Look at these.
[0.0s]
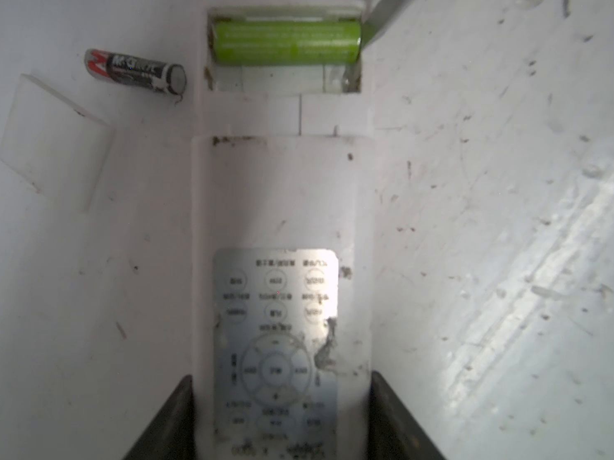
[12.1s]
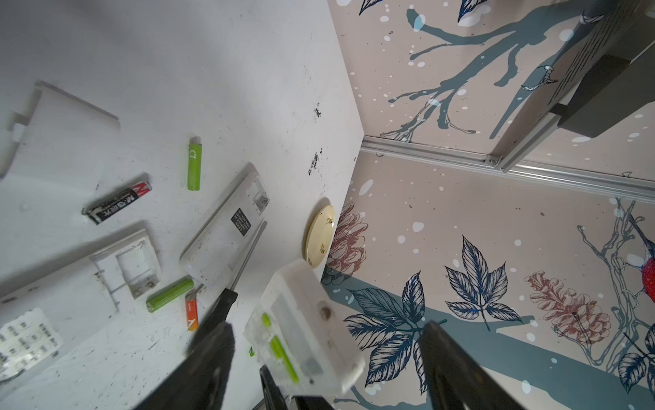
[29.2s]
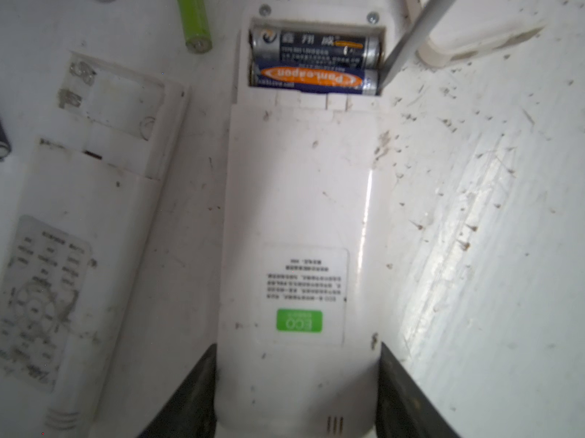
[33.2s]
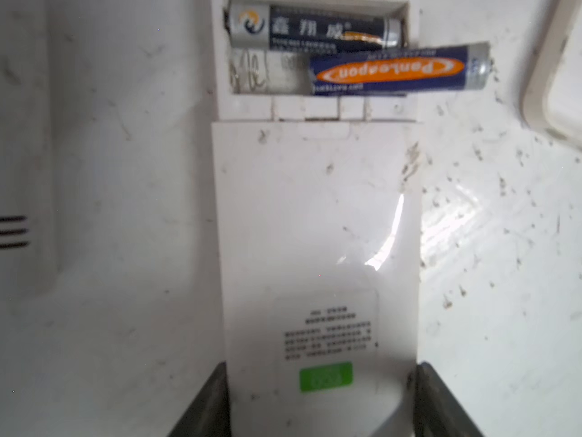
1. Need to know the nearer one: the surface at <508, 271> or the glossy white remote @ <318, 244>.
The glossy white remote @ <318, 244>.
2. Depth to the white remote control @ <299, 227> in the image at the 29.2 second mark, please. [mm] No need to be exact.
77 mm.
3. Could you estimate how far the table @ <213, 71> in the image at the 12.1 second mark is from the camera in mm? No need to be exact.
226 mm.
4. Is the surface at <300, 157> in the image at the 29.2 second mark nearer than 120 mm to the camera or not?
Yep.
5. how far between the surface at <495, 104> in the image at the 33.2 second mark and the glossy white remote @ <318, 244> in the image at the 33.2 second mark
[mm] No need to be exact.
71 mm.
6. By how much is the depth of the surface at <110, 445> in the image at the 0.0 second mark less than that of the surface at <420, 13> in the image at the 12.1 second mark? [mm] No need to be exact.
258 mm.
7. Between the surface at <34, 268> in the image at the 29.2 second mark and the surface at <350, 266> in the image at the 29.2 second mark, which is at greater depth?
The surface at <34, 268> in the image at the 29.2 second mark.
